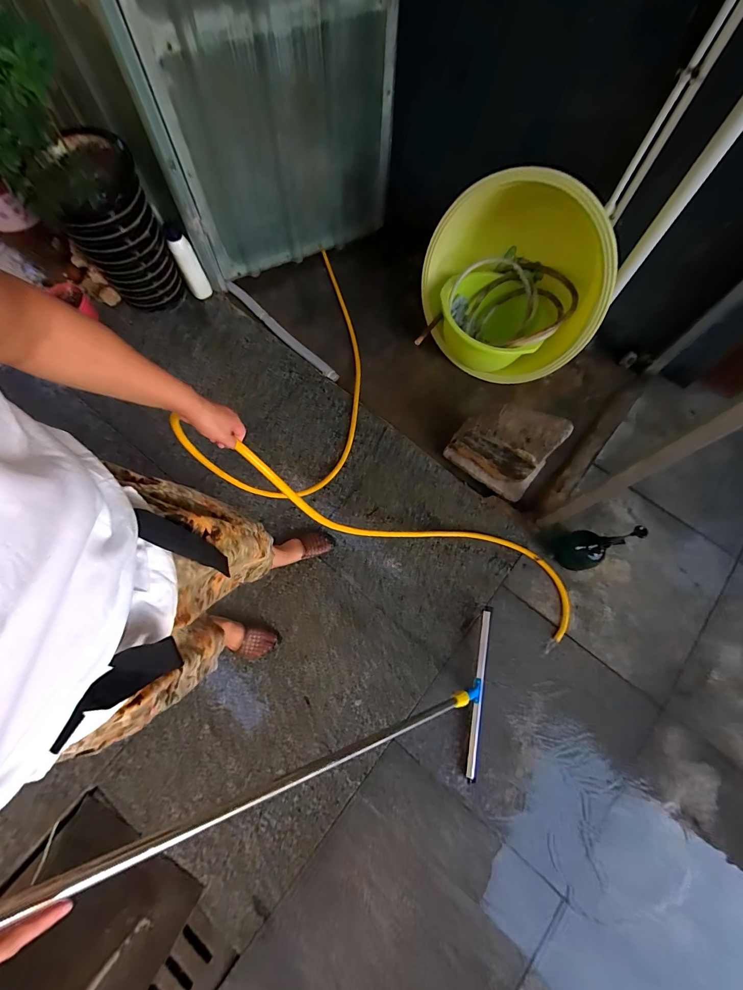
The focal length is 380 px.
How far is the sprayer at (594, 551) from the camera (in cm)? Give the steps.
Endpoints: (551, 544), (646, 536)
True size ≈ 30.0 cm
Apparent size = sqrt((646 - 551)^2 + (544 - 536)^2) = 95 px
Distance = focal length * true size / apparent size = 380 * 30.0 / 95 = 120.0 cm
